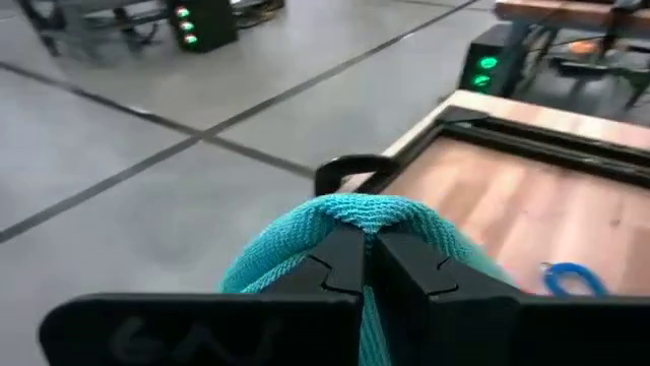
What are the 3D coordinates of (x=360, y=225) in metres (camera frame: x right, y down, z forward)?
(0.009, 0.011, 0.093)

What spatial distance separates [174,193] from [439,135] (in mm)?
1526

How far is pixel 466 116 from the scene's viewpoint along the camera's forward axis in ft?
1.770

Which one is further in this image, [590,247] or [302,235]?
[590,247]

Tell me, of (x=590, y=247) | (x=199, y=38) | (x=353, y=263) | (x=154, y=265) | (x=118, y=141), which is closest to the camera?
(x=353, y=263)

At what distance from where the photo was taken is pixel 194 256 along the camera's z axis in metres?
1.378

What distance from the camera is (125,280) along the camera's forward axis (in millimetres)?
1301

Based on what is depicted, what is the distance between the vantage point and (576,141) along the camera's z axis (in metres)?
0.472

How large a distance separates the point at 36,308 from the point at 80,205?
0.574 m

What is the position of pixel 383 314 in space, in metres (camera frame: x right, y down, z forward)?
(0.013, 0.031, 0.079)

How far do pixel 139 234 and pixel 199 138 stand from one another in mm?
815

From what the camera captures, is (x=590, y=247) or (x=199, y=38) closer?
(x=590, y=247)

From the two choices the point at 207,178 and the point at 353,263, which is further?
the point at 207,178

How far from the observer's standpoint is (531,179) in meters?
0.453

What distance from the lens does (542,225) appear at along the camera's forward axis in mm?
394

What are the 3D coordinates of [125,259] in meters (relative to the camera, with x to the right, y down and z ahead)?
(-0.857, 0.311, 1.380)

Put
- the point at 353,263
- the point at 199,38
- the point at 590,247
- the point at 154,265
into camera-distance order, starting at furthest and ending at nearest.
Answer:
the point at 199,38, the point at 154,265, the point at 590,247, the point at 353,263

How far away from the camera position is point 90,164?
6.314 ft

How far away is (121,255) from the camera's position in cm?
139.5

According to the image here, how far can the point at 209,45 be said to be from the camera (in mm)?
3266

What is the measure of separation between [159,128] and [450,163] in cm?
221.4

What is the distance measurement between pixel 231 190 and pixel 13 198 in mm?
1148

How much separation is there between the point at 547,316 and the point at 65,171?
240.1cm
